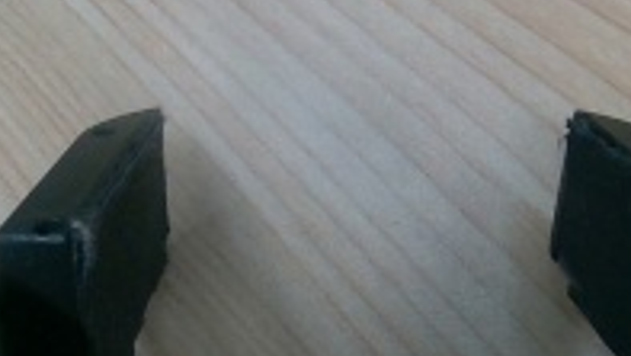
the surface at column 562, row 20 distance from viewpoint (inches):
5.1
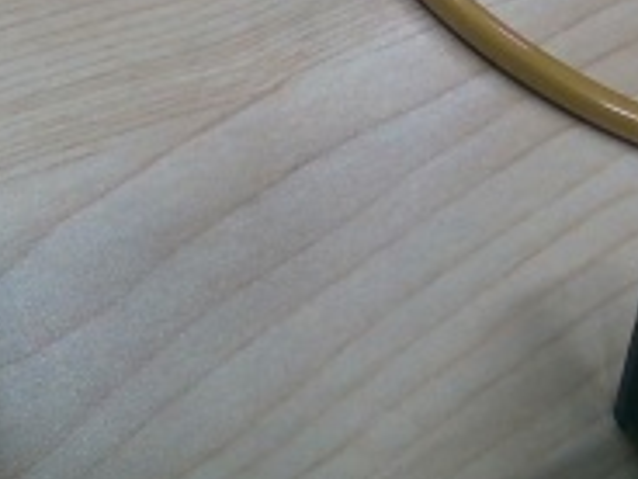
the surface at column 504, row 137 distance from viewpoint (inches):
4.9
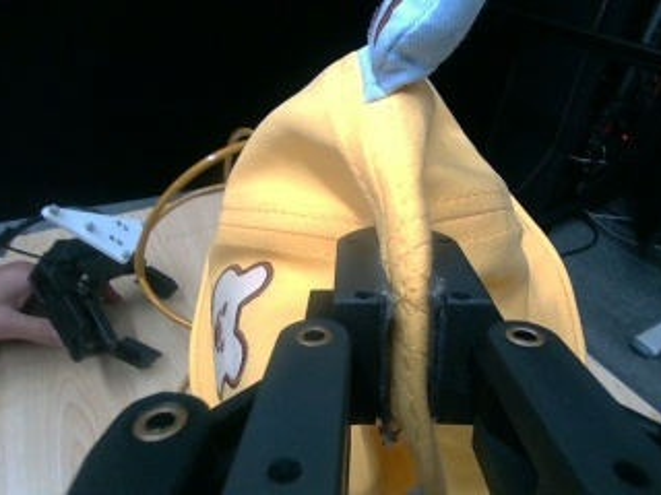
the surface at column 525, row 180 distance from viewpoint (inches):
59.2
